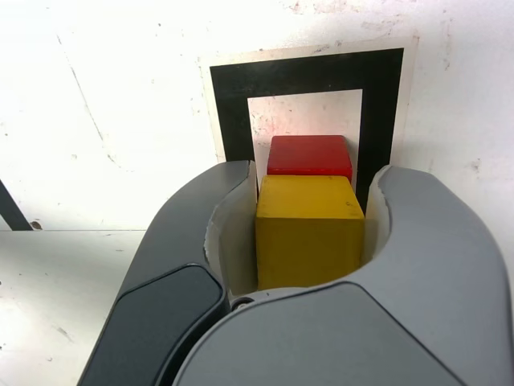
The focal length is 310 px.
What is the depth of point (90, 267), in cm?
26.8
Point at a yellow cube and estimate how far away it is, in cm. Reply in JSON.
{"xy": [307, 230], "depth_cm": 11.5}
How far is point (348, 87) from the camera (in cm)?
16.4
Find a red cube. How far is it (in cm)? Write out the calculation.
Location: (308, 153)
Edges: (270, 152), (349, 158)
Size in the image = √((349 − 270)² + (158 − 152)²) = 79 px
Actual size ≈ 4.0 cm
Distance = focal length × actual size / size in the image = 310 × 4.0 / 79 = 15.7 cm
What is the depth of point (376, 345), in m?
0.051
